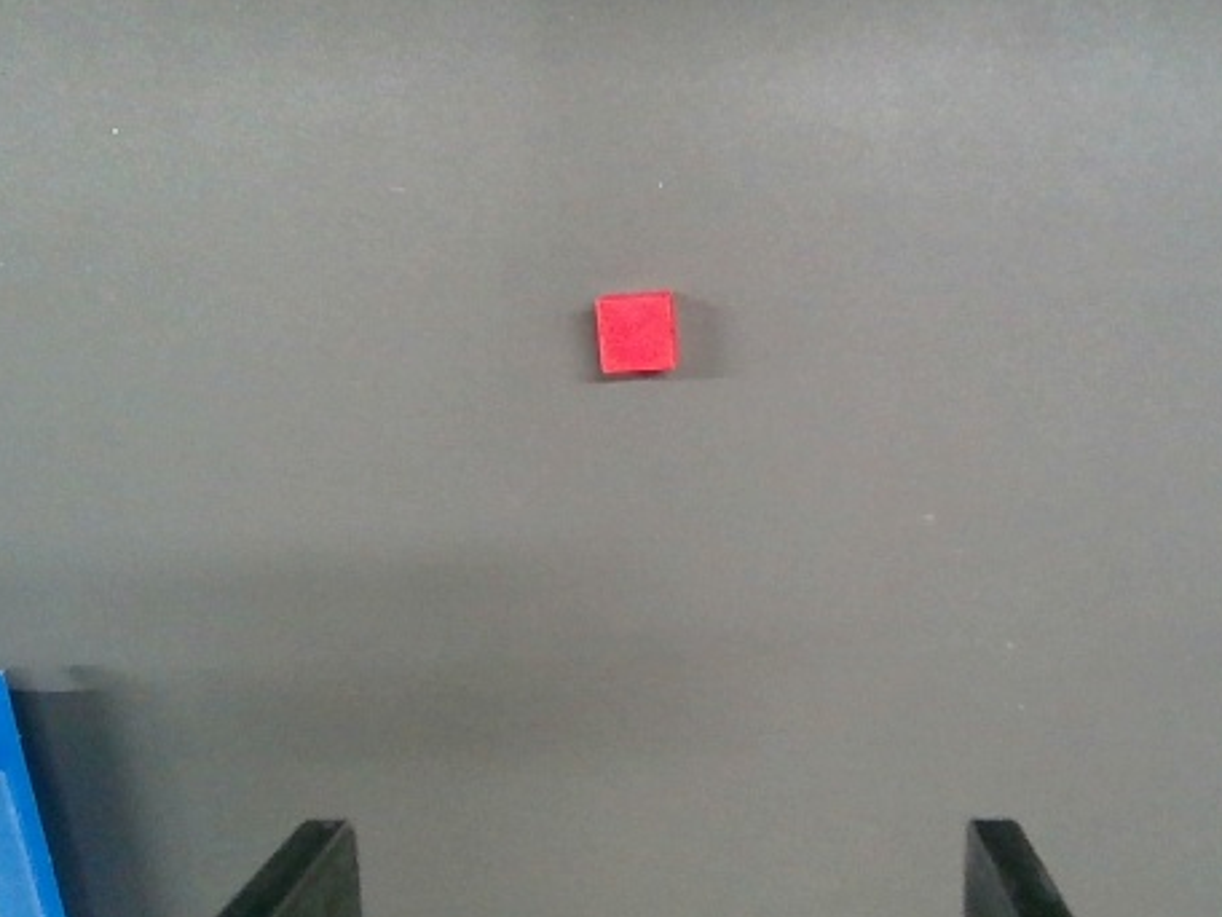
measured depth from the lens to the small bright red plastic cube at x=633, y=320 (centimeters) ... 52
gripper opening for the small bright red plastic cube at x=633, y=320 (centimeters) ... 4
